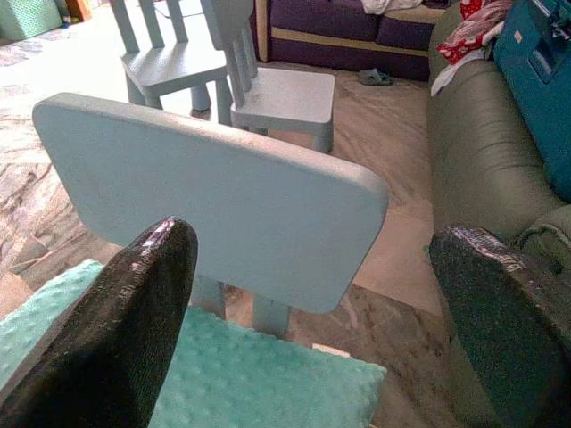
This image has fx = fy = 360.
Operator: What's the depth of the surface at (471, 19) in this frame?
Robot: approximately 39.8 inches
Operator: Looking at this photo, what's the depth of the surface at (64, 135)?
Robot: approximately 14.8 inches
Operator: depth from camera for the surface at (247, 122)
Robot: approximately 41.9 inches
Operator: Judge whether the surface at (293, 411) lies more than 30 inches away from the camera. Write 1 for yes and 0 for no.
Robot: 0
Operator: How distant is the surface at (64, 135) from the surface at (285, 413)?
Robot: approximately 14.1 inches
